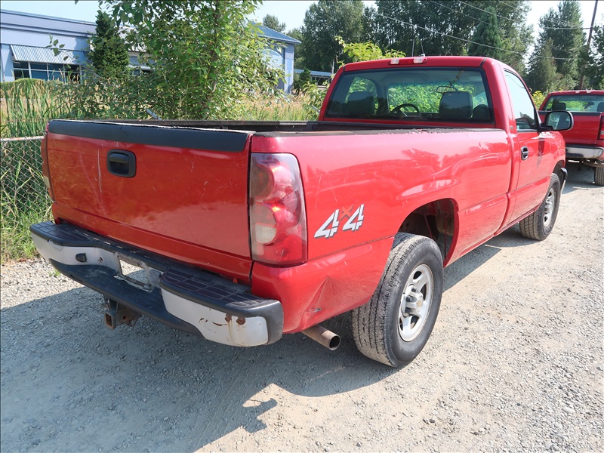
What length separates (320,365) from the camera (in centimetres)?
297

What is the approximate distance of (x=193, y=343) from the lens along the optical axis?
10.4 ft

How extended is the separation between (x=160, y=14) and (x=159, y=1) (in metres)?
0.17

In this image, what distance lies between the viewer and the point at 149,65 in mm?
5852

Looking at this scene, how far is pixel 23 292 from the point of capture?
3.84 metres

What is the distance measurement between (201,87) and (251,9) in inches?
46.5

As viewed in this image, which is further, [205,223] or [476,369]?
[476,369]

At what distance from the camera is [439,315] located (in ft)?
12.1

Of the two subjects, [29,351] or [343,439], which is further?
[29,351]

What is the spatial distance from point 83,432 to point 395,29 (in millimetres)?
58833

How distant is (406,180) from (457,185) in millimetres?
695

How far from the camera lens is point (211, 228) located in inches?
84.1

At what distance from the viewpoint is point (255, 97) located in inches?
263

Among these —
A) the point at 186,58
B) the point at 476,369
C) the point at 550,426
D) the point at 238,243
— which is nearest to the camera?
the point at 238,243

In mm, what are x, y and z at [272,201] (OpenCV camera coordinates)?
(-123, -104, 1900)

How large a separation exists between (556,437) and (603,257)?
11.9 ft

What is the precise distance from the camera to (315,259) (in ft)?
6.80

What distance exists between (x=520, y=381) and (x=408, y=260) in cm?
110

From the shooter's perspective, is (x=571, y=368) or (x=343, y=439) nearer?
(x=343, y=439)

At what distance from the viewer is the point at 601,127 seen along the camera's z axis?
8.96 metres

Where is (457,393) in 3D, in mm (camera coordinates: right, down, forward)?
(938, 1011, 2713)

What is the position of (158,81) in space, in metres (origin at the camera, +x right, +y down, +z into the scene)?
(-1.84, -1.85, 5.76)

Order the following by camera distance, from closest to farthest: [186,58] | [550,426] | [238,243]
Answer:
[238,243]
[550,426]
[186,58]
